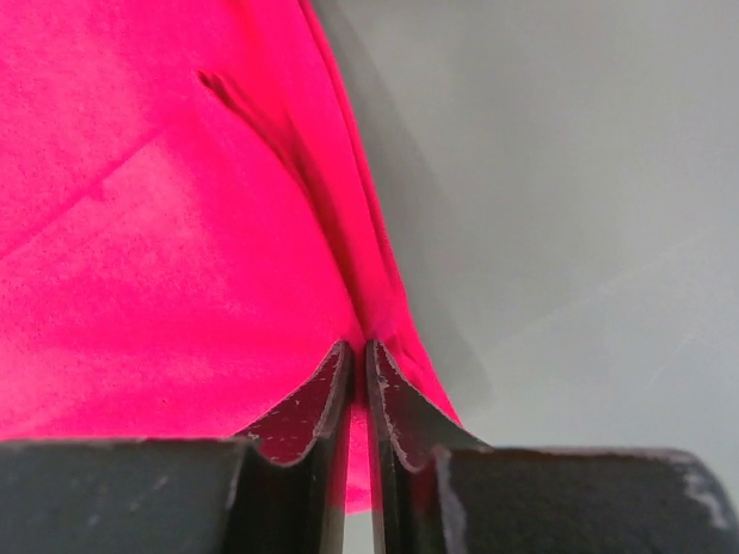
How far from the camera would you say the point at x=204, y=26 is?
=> 15.7 cm
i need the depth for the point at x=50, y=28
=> 16.4 cm
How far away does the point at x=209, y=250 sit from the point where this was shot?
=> 17.1 cm
